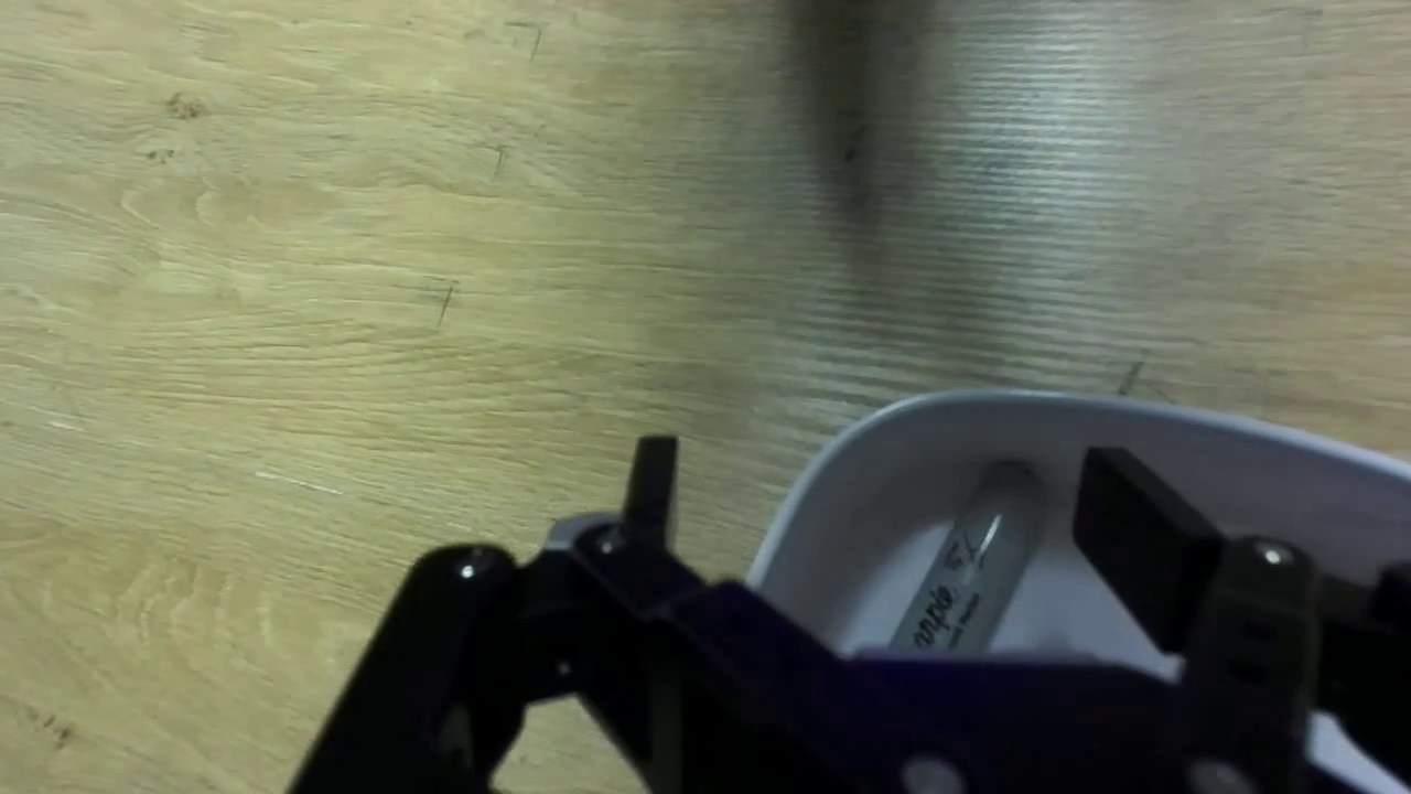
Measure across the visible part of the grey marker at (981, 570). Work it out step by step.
Actual size ≈ 2.1 cm
Edge pixels: (940, 548), (1014, 587)
Size in pixels = √((1014 - 940)² + (587 - 548)²) = 84 px
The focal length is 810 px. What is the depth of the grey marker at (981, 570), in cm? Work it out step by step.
Depth = focal length · actual size / size in pixels = 810 · 2.1 / 84 = 20.2 cm
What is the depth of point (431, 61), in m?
0.35
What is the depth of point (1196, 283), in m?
0.24
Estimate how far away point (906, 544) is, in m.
0.23
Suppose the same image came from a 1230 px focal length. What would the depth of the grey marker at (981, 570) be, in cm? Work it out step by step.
Depth = focal length · actual size / size in pixels = 1230 · 2.1 / 84 = 30.8 cm
